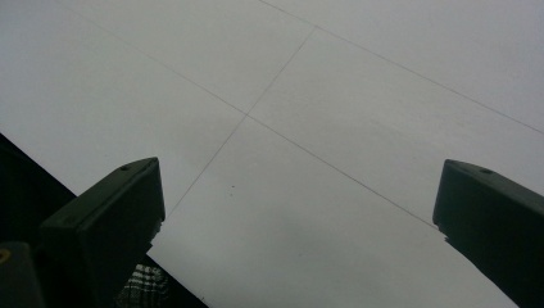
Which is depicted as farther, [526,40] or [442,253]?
[526,40]

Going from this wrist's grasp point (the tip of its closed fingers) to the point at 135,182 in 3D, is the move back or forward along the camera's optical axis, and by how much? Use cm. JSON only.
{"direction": "back", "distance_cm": 3.4}

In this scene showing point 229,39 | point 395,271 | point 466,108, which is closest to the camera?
point 395,271

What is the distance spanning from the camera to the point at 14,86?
0.217 m

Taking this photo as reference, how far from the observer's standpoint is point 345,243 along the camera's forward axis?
0.544ft

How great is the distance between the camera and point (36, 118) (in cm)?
20.7

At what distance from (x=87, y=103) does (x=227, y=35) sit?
0.119 metres

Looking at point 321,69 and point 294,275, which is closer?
point 294,275

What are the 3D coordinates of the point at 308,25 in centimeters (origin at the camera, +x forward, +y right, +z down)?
(22.0, 3.0, -10.3)

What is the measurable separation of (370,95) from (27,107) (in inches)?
10.07

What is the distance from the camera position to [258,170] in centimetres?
18.4

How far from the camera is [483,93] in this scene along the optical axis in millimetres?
192

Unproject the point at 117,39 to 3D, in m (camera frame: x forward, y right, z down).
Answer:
(0.227, -0.126, -0.095)

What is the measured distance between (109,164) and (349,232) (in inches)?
6.48

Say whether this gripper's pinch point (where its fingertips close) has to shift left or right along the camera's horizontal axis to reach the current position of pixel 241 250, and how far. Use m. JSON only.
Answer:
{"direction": "left", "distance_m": 0.026}

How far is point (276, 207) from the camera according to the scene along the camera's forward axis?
175 millimetres

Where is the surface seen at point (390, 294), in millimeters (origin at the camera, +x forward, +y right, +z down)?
(156, 68, 79)

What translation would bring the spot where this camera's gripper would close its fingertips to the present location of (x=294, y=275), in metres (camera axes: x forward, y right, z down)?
(0.049, 0.005, 0.062)

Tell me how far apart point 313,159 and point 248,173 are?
4.4cm

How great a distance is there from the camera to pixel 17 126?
0.205 meters

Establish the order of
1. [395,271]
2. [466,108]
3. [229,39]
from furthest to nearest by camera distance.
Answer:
[229,39], [466,108], [395,271]

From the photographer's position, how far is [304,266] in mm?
163

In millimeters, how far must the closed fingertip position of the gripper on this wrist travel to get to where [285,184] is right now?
68

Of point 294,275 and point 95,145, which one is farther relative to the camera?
point 95,145

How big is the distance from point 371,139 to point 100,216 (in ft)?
0.539

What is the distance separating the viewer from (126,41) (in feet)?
0.741

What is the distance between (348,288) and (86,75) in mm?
242
